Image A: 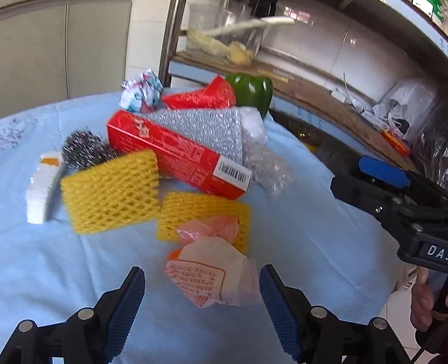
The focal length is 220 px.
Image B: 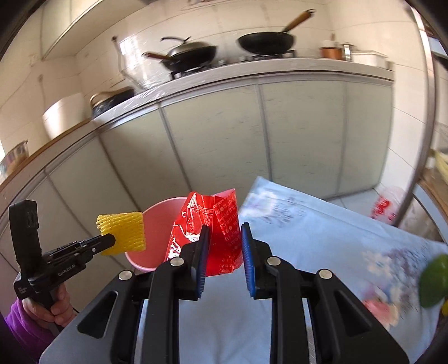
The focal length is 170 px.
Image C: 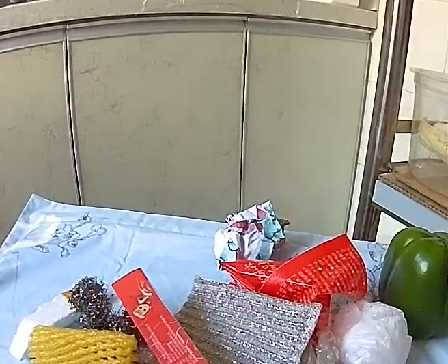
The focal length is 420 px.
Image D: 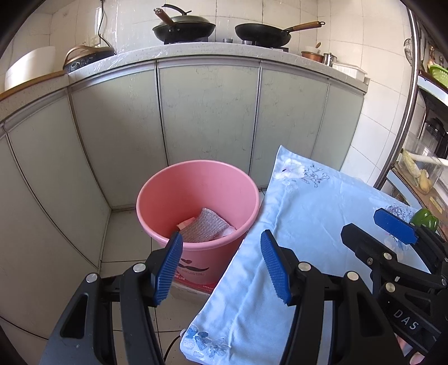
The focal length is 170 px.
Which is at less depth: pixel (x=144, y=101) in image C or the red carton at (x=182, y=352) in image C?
red carton at (x=182, y=352) in image C

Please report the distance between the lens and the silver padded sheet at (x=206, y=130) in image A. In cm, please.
23.1

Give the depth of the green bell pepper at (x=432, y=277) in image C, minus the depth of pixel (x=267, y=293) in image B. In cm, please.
21.8

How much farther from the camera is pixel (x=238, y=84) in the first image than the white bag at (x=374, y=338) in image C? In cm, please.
7.4

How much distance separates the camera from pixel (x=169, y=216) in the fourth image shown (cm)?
39.7

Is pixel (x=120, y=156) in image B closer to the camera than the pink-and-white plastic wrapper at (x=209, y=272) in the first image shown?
Nope

